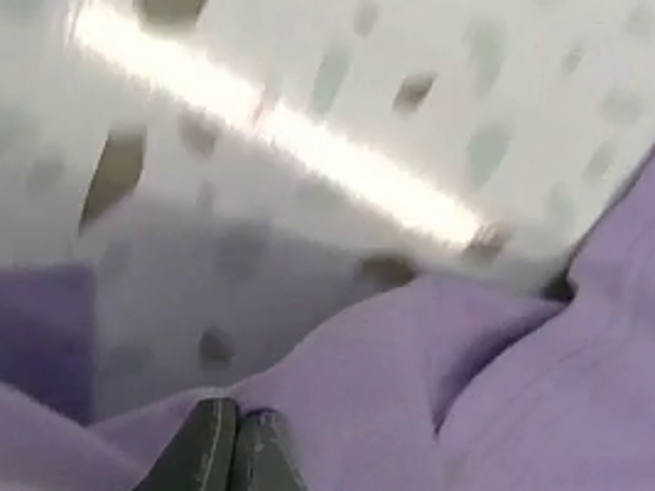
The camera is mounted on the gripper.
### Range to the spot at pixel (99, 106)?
22.7 cm, roughly.

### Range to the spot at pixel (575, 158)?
About 27.2 cm from the camera.

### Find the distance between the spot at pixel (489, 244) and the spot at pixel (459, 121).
~3.6 cm

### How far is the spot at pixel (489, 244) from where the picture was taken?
Somewhere near 26.9 cm.

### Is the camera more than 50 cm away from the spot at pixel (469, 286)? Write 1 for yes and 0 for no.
0

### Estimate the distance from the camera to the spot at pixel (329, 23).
The depth is 24.1 cm.

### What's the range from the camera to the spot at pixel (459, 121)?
It's roughly 25.8 cm from the lens.

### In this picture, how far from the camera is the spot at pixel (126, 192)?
Looks like 23.4 cm.

